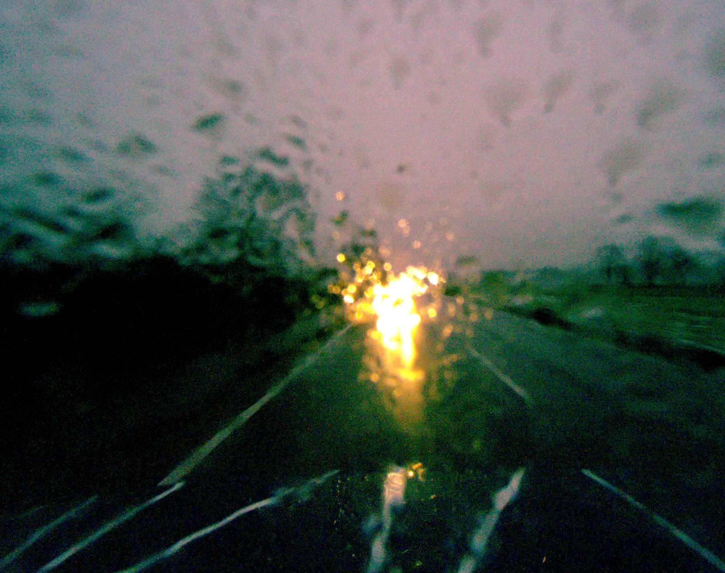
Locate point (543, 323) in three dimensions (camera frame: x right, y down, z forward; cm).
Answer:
(744, 151, 1432)

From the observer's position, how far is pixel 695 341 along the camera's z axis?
13491 millimetres

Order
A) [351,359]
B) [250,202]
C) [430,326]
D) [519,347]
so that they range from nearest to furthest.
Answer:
[351,359] → [519,347] → [430,326] → [250,202]

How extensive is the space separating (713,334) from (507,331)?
11.8m

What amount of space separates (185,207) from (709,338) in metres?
28.9

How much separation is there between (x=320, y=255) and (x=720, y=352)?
21903mm

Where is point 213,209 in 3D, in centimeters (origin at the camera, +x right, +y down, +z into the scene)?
(-1057, -550, 2742)

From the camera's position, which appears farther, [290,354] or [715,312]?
[715,312]

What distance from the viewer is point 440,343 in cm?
951

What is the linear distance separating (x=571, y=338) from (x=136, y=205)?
40.9ft

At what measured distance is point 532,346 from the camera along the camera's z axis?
8921mm

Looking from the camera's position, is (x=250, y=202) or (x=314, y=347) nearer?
(x=314, y=347)

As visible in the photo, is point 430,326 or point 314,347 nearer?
point 314,347

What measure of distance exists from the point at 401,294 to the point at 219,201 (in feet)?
48.8

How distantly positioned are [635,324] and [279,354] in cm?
1917

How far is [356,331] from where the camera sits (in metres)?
12.7

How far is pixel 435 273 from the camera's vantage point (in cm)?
250

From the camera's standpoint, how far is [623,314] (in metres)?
24.1

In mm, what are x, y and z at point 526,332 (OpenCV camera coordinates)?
(5300, 1489, 11322)

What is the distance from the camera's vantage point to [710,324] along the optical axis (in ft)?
59.5

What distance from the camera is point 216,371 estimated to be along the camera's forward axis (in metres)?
8.43

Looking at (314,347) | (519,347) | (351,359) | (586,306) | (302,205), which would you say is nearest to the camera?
(351,359)

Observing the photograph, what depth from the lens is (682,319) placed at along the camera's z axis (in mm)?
20676
